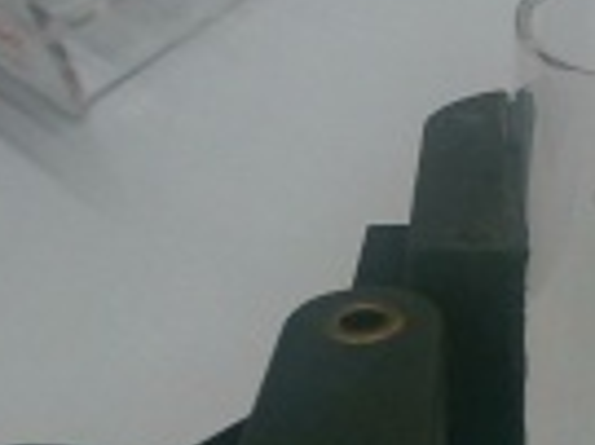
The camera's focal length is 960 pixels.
<question>Please report the distance between the lens and the spot at pixel [548, 253]. In centimeters, please.</question>
<answer>8.7 centimeters.</answer>
<question>What's the depth of the spot at pixel [226, 240] in this frame? In centimeters, please.</question>
<answer>26.8 centimeters.</answer>
<question>Compute the norm of the vector from the spot at pixel [341, 200] to the spot at pixel [226, 240]. In centimeters, please.</question>
<answer>3.2 centimeters.</answer>
<question>I'm trying to tell which is farther from the camera, the spot at pixel [341, 200] or the spot at pixel [412, 381].</question>
<answer>The spot at pixel [341, 200].</answer>
<question>In three-dimensional space, how far apart are the spot at pixel [288, 121] and the spot at pixel [169, 306]? In centimeters, please.</question>
<answer>6.9 centimeters.</answer>
<question>Tell me the distance from the viewpoint to the spot at pixel [288, 121]. In centimeters, please.</question>
<answer>29.3 centimeters.</answer>
